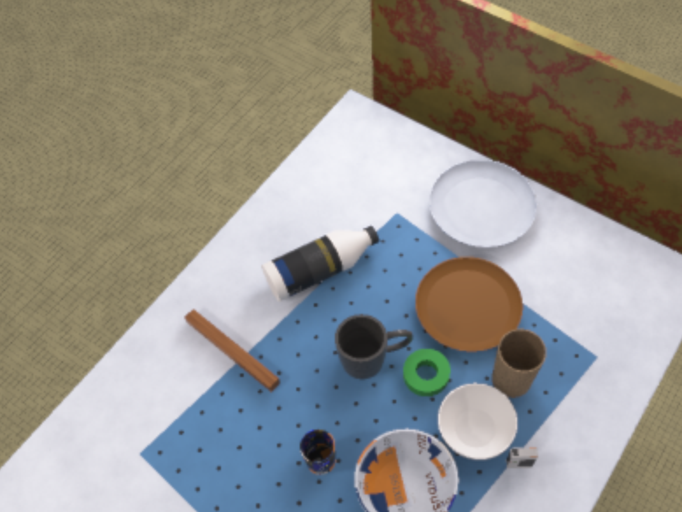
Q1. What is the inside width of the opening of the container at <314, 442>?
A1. 43 millimetres

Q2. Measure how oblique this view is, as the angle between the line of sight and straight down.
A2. 32 deg

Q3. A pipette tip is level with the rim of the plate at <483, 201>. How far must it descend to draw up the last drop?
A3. 19 millimetres

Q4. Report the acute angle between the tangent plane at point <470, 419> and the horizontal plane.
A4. 1 deg

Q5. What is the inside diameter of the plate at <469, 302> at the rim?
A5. 160 millimetres

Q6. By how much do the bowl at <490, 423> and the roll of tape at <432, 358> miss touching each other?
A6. 20 millimetres

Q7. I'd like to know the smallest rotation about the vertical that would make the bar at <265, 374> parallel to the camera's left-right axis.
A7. 42 deg

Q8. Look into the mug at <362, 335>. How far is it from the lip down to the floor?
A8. 73 millimetres

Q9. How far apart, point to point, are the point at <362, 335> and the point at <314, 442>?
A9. 175 millimetres

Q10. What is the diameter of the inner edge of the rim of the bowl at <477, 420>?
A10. 105 millimetres

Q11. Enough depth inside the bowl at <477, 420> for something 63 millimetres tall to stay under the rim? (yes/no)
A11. no

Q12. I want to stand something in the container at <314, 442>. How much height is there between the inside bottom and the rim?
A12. 59 millimetres

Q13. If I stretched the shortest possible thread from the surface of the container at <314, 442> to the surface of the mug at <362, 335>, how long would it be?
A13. 103 millimetres

